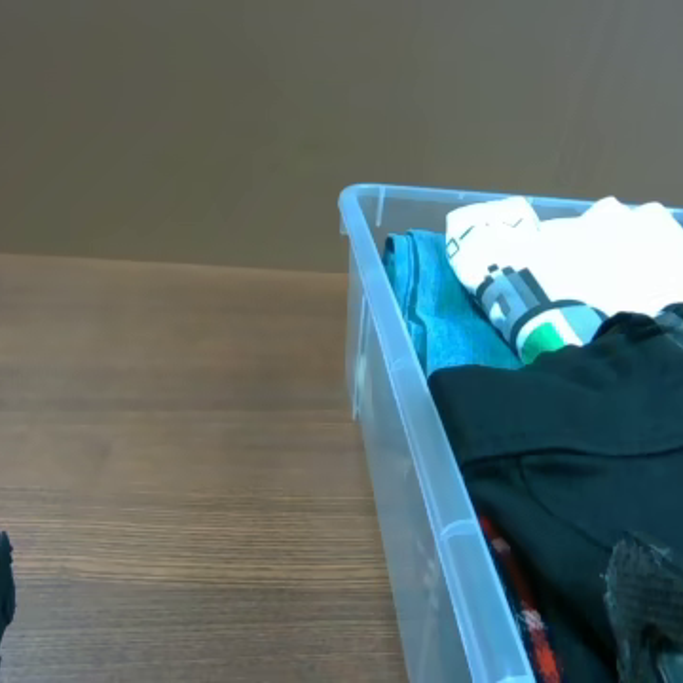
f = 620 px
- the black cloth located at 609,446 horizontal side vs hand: right
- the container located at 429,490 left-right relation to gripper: right
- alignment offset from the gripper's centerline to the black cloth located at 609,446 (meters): right 0.094 and down 0.042
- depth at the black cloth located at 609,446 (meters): 0.194
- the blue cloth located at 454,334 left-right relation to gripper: right
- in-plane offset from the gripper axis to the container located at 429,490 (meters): right 0.033 and down 0.041
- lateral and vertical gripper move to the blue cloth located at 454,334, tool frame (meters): right 0.077 and down 0.072
